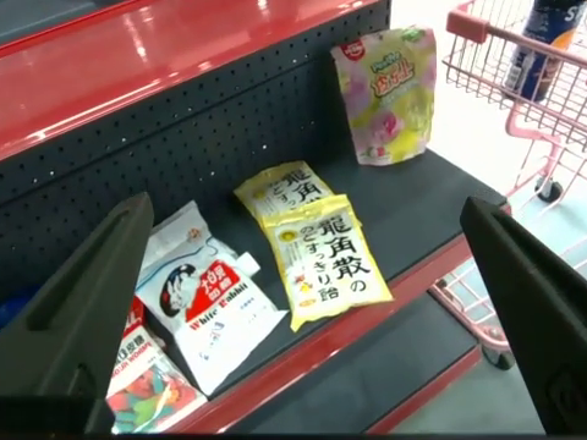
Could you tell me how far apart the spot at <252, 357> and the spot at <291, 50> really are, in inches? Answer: They're about 17.1 inches apart.
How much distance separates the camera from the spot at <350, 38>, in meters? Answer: Close to 0.639 meters.
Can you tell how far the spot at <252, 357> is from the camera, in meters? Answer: About 0.488 meters from the camera.
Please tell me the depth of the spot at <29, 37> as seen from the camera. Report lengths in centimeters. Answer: About 16.5 centimeters from the camera.
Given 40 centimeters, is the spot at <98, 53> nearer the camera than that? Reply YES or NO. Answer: YES
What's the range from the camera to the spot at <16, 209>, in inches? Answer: Depth: 20.0 inches.
